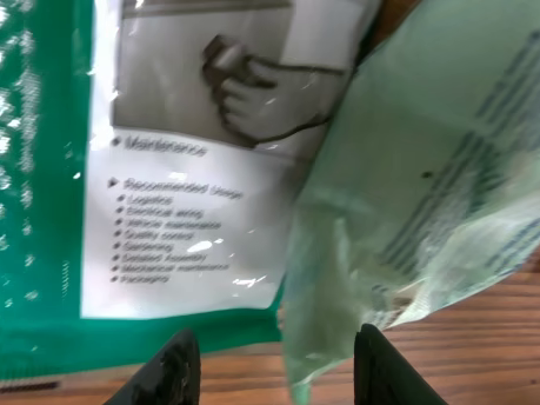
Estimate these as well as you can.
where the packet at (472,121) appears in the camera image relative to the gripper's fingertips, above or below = above
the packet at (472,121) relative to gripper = right by 4.0 cm, up by 5.5 cm, forward by 0.6 cm
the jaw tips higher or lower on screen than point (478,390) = higher
